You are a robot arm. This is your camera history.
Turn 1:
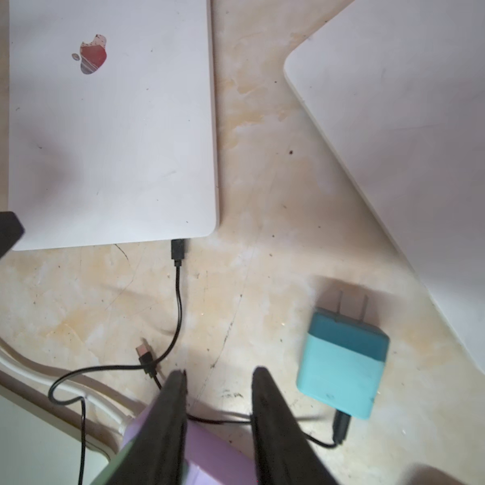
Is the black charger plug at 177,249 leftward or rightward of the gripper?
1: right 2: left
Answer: 2
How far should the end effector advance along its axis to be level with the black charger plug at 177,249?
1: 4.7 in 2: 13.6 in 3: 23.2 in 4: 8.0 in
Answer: 1
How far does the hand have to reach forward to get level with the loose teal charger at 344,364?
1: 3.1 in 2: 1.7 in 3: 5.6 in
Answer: 2
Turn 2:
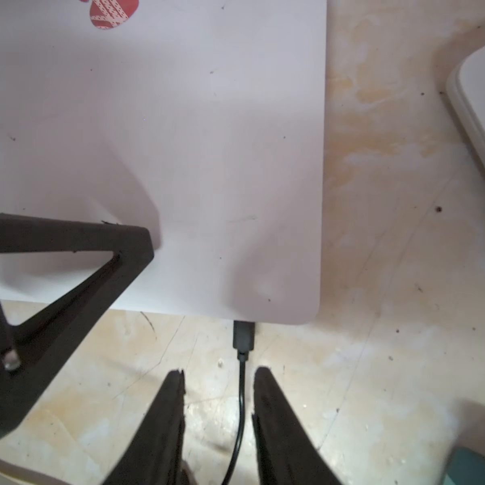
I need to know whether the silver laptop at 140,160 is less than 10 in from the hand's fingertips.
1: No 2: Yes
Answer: 2
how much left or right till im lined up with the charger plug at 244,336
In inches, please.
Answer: Right 0.5 in
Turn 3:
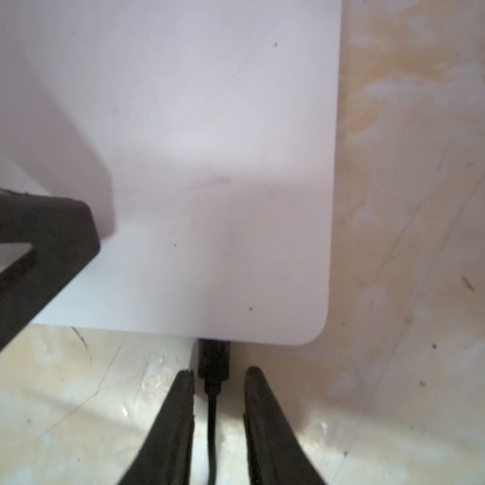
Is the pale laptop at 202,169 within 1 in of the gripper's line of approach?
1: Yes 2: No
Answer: 2
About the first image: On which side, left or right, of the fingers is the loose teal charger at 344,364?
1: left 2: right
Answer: 2
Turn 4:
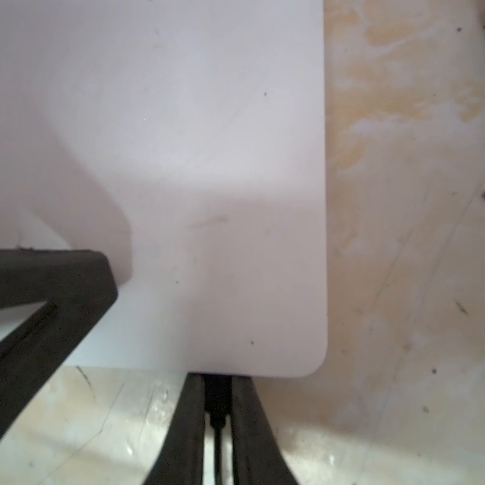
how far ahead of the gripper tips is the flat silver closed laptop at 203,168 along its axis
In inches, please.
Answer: 0.9 in
